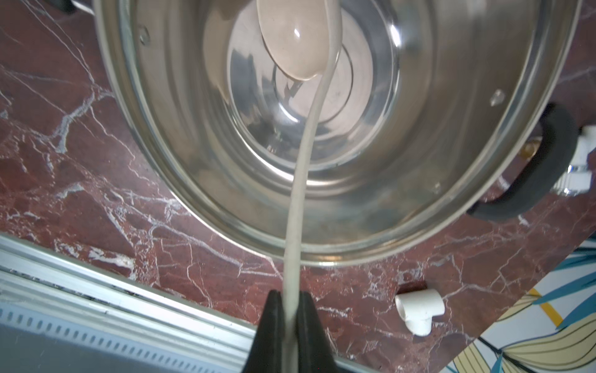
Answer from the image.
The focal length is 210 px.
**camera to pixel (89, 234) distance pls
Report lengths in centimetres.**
25.7

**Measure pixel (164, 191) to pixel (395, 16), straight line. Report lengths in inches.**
11.8

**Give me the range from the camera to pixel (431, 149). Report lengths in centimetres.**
19.0

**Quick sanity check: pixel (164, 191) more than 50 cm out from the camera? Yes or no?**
no

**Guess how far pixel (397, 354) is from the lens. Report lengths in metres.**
0.405

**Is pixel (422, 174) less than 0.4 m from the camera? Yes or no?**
yes

